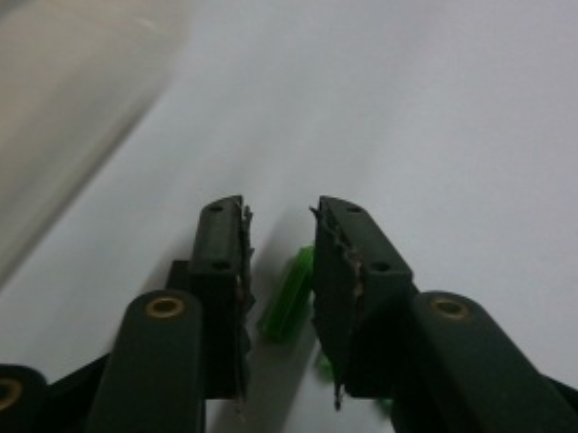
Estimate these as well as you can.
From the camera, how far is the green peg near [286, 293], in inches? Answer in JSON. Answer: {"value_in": 4.3}
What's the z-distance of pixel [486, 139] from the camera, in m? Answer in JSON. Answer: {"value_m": 0.149}
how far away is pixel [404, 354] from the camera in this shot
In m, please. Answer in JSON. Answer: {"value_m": 0.074}
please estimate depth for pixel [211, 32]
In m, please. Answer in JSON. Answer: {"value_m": 0.153}
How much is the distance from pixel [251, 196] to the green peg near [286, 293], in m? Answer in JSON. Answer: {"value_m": 0.030}
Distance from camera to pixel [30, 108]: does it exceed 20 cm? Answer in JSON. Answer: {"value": false}
